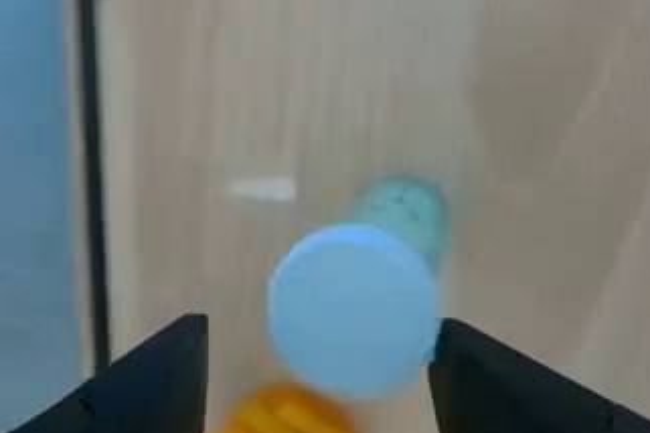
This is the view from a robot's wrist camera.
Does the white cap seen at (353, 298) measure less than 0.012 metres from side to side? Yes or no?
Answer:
No
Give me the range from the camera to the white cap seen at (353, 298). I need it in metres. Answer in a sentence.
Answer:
From the lens, the white cap seen at (353, 298) is about 0.096 metres away.
